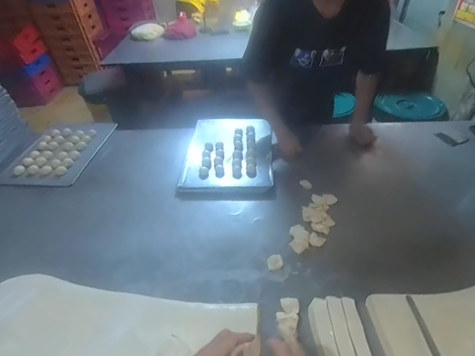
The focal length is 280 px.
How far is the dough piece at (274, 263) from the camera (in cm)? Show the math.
Opposite edges: (266, 262), (283, 262)
Physical span ≈ 4.6 cm
Span in pixels = 283 - 266 = 17 px
Depth = focal length · physical span / span in pixels = 280 · 4.6 / 17 = 75.8 cm
